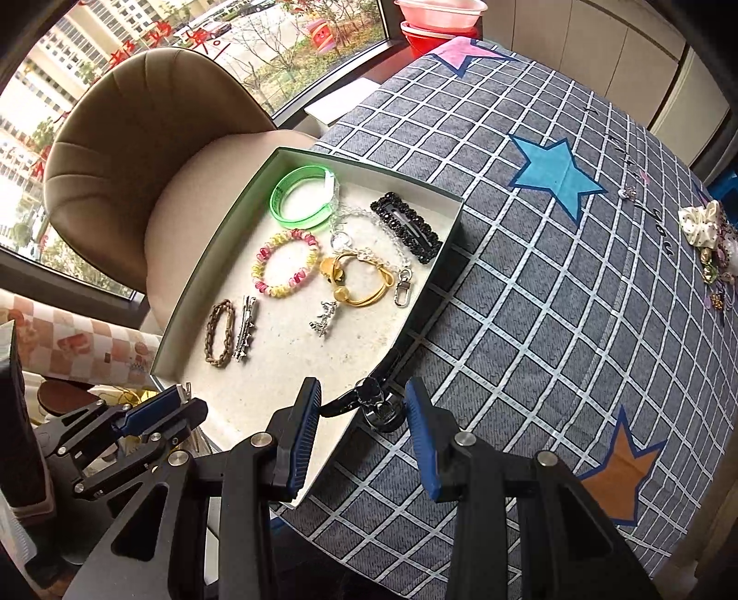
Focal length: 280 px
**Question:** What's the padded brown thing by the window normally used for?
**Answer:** It's a chair, used for sitting on.

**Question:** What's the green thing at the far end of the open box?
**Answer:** It's a green ring-shaped band that looks like a bracelet or wristband.

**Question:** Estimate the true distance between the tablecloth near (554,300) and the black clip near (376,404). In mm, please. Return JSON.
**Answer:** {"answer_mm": 198}

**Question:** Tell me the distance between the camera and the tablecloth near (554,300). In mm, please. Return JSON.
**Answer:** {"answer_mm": 211}

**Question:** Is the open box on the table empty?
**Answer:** No, it has several bracelets and other small accessories in it.

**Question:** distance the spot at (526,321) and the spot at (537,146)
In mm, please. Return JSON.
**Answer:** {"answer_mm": 220}

